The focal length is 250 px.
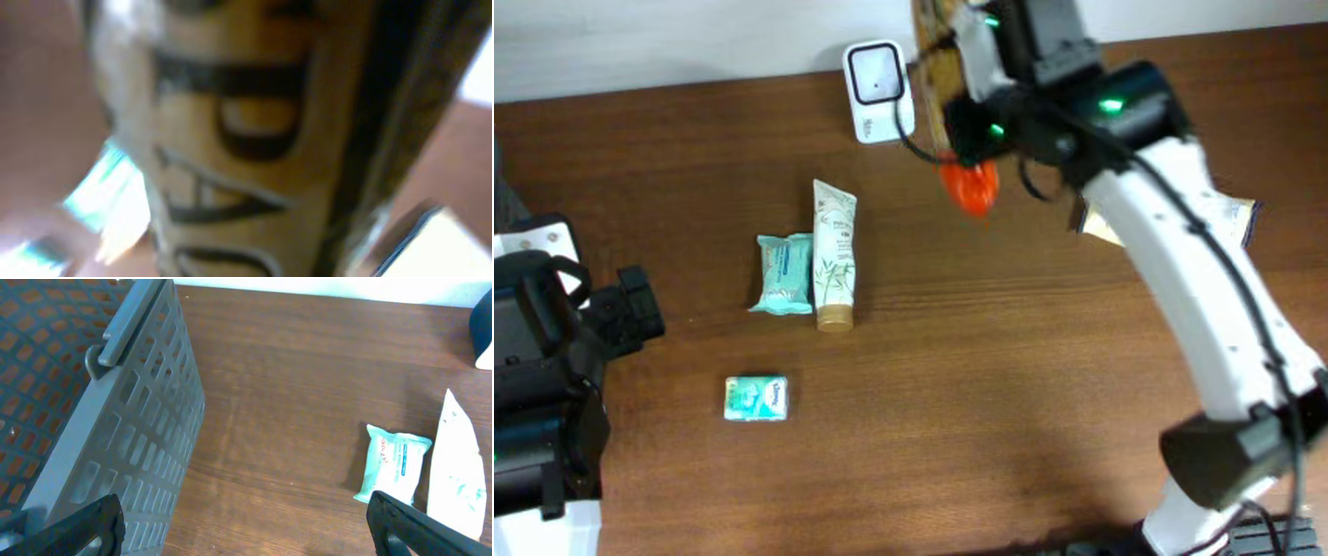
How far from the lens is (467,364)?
0.42 metres

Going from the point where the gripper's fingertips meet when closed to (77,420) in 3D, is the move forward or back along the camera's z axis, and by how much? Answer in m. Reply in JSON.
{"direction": "forward", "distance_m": 0.045}

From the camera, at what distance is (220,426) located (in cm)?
43.0

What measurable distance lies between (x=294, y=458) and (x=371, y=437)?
0.12 meters

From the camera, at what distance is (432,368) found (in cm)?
42.7

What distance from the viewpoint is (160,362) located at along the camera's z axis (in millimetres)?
250

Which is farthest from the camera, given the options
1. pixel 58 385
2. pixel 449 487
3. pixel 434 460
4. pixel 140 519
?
pixel 58 385

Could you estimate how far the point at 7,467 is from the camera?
13.34 inches

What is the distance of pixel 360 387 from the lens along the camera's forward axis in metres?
0.43

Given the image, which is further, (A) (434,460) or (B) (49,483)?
(A) (434,460)

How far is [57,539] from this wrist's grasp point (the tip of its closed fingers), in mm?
58

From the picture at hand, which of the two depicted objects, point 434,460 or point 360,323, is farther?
point 360,323

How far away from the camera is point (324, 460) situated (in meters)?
0.38

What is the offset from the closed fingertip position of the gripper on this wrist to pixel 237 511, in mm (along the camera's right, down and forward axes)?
(-13, 103, 273)

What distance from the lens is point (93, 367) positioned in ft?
0.47

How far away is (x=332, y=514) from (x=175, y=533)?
0.23 metres

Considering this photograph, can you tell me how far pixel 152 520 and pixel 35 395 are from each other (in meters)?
0.26

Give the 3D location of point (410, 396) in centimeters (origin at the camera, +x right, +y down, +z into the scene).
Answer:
(27.1, -3.6, 41.1)

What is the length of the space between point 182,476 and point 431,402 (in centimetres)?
41.4

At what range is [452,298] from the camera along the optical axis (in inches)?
18.28

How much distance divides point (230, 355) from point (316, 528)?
34.0cm

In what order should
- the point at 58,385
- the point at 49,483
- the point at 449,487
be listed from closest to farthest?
the point at 49,483
the point at 449,487
the point at 58,385

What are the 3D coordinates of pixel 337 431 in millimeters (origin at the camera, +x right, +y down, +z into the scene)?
(144, 22, 401)

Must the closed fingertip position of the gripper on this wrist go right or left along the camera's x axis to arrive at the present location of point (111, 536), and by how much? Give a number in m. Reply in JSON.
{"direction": "left", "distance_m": 0.047}

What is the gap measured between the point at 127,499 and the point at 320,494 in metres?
0.26

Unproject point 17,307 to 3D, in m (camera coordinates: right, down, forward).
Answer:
(-0.293, -0.142, 0.317)

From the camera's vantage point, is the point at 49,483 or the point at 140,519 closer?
the point at 49,483
